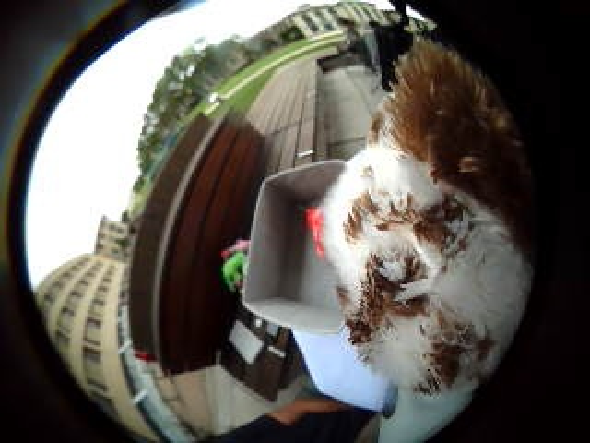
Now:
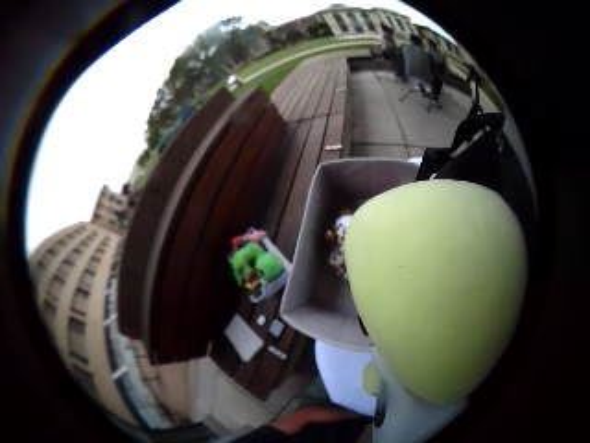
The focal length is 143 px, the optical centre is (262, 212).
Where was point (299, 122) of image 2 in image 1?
[275, 134]
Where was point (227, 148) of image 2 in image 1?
[209, 170]
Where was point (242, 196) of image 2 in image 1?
[229, 211]
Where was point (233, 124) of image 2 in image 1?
[214, 145]
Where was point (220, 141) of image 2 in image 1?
[202, 165]
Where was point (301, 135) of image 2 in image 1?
[277, 146]
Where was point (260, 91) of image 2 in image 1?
[234, 111]
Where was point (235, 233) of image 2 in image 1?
[224, 245]
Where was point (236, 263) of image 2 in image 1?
[227, 272]
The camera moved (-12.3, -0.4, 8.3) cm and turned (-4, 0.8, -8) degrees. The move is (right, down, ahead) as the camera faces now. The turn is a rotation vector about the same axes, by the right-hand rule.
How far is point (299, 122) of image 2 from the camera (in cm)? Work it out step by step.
In image 1: (275, 134)
Lens distortion: too large to triangulate
Depth ≈ 115.8 cm
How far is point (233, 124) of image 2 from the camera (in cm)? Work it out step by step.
In image 1: (214, 145)
Lens distortion: too large to triangulate
Depth ≈ 91.1 cm
